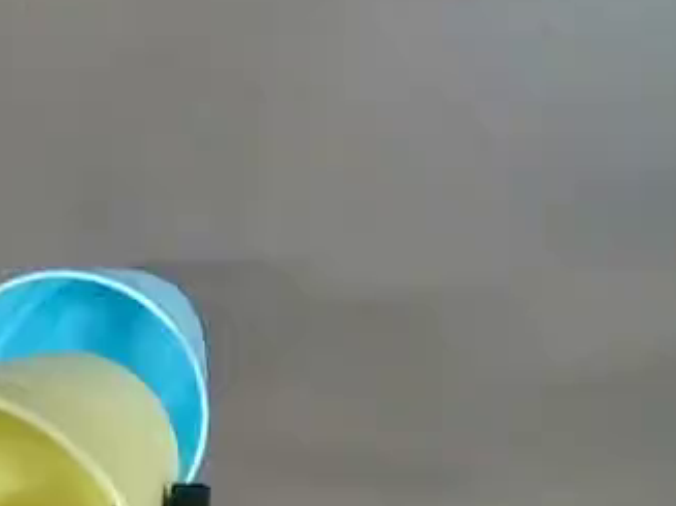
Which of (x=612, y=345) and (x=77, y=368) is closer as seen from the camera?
(x=77, y=368)

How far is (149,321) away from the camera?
0.29m

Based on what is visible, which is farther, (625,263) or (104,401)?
(625,263)

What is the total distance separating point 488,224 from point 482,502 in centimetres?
10.2

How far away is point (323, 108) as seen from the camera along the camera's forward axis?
285 millimetres

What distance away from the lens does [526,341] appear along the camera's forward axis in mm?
298

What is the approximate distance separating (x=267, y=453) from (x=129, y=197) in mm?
108

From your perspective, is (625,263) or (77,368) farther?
(625,263)

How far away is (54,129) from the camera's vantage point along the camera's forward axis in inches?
11.06

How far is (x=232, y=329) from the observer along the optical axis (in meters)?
0.29

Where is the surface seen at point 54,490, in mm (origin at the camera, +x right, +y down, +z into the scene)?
(-67, 56, 182)

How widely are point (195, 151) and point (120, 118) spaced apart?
0.03 m

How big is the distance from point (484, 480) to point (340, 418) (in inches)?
2.23

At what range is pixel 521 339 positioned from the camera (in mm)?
298

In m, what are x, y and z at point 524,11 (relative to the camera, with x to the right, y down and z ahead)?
(0.063, -0.083, 0.285)

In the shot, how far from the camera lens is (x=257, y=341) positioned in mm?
293

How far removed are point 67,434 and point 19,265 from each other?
0.580 feet

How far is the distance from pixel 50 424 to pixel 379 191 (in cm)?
18.1

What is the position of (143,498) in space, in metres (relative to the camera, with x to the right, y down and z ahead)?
(-0.033, 0.042, 0.134)

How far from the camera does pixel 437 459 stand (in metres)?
0.30

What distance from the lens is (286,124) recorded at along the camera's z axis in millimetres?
285
